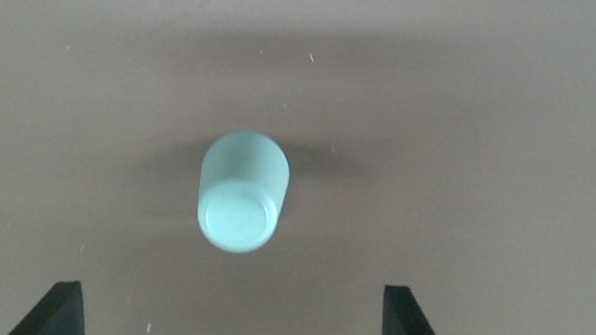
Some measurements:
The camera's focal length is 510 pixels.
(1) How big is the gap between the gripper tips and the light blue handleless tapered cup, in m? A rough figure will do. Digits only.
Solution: 0.21
